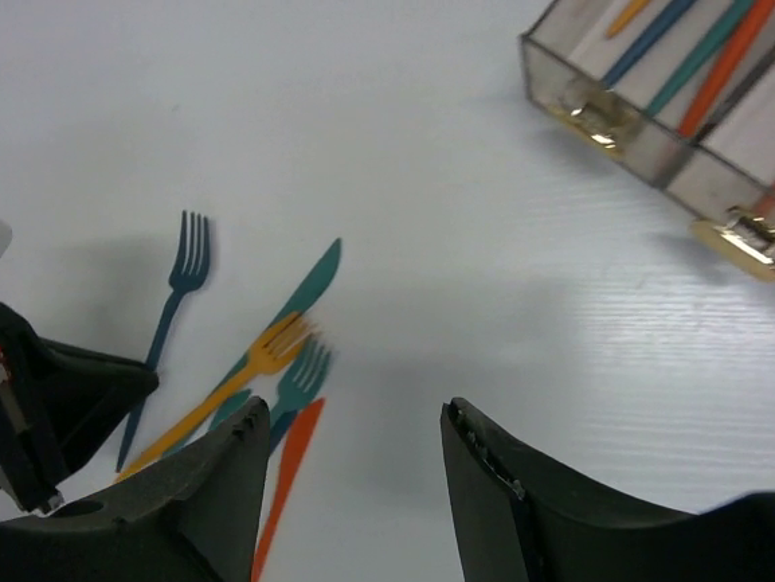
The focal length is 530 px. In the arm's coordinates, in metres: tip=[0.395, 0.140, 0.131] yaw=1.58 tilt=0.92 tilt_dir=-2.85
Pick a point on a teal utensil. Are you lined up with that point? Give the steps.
Teal utensil: pixel (721, 30)
Going straight down, the gripper lands at: (448, 376)
Gap right in the image ≈ 0.127 m
Gap up in the image ≈ 0.158 m
Image right, in the arm's axes = (cos(yaw), sin(yaw)) = (cos(1.58), sin(1.58)) = (-0.009, 1.000)
Image up, in the arm's axes = (-sin(yaw), cos(yaw)) = (-1.000, -0.009)
Move = gap right × image right + gap up × image up = 0.127 × (-0.009, 1.000) + 0.158 × (-1.000, -0.009) = (-0.159, 0.126) m
Goal = tip + move = (0.395, 0.140) + (-0.159, 0.126) = (0.236, 0.266) m
Length of the move = √((-0.159)² + 0.126²) = 0.203 m
Lined up (within 0.02 m)? 0.203 ≥ 0.02, so no
